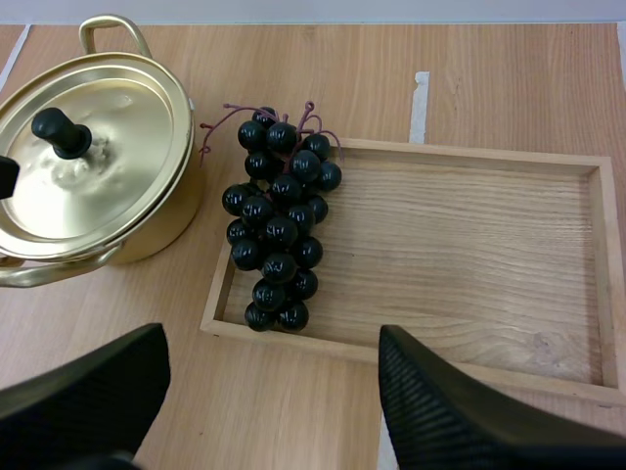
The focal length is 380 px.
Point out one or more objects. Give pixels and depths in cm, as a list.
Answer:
- wooden tray [469, 246]: 26.6 cm

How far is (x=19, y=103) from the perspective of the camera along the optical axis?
0.292m

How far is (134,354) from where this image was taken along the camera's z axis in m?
0.098

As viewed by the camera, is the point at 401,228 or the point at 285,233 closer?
the point at 285,233

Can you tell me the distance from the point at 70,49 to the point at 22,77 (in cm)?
6.0

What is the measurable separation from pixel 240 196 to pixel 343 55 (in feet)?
0.643

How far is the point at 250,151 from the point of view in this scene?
27.0 cm

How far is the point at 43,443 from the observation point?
0.066 m

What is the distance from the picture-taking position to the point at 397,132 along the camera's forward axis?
31.6cm

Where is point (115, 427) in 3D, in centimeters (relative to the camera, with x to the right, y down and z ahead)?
(-4.7, 4.4, 8.8)

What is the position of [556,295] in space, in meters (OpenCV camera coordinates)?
(0.157, 0.037, 0.246)

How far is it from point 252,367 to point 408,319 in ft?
0.369

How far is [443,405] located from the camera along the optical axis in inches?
2.76

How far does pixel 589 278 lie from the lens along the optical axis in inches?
9.70

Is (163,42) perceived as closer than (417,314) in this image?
No

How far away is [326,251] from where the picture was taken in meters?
0.280

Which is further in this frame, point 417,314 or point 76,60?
point 76,60

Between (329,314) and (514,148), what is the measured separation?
0.193 meters
